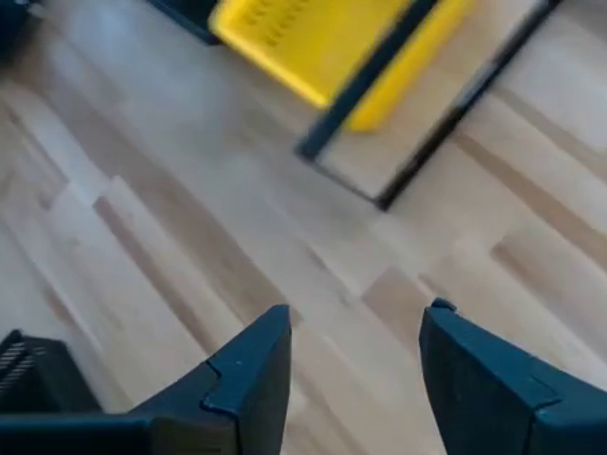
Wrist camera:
Measured from the camera, the yellow basket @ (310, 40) is thirty-three centimetres away.
Compared with the jaws, the yellow basket is off to the left.
